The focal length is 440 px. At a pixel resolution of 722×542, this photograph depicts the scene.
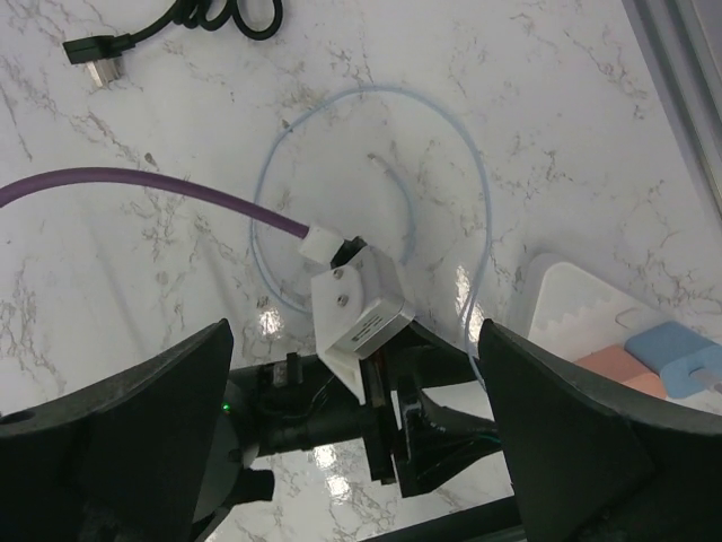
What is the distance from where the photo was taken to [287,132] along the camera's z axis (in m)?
0.373

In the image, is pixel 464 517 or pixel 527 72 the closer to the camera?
pixel 527 72

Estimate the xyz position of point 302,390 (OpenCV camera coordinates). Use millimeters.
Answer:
(-33, 69, 258)

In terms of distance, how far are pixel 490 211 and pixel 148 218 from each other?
0.297 metres

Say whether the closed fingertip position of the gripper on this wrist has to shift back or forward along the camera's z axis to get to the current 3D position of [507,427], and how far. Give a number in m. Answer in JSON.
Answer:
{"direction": "back", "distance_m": 0.028}

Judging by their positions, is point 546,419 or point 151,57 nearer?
point 546,419

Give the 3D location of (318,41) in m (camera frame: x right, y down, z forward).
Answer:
(-0.034, -0.192, 0.365)

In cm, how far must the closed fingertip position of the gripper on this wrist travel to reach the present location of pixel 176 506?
7.0

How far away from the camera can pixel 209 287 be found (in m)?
0.390

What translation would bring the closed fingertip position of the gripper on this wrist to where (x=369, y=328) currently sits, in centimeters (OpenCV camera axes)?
(0.7, 0.5, 5.2)

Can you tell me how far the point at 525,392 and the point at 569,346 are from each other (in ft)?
0.769

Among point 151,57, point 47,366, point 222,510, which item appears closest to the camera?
point 222,510

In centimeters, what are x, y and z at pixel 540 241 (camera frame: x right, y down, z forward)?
(14.5, -2.5, 35.1)

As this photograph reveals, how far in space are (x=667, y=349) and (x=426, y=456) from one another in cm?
17.3

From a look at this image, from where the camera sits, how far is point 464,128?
0.354m

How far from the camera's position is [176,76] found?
15.08 inches

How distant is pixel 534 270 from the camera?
34.0 cm

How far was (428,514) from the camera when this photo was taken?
1.235 feet

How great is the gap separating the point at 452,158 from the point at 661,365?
20.6 cm

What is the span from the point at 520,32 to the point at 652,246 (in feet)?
0.646

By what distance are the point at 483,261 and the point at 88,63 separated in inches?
14.75

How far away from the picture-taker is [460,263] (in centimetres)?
36.0

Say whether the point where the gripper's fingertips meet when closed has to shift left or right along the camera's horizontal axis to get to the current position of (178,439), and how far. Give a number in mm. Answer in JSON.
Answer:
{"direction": "left", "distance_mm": 42}

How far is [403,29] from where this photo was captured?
14.00 inches

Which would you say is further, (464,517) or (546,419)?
(464,517)

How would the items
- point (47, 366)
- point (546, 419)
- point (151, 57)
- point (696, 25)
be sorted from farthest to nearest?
point (47, 366)
point (151, 57)
point (696, 25)
point (546, 419)

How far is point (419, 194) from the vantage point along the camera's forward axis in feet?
1.186
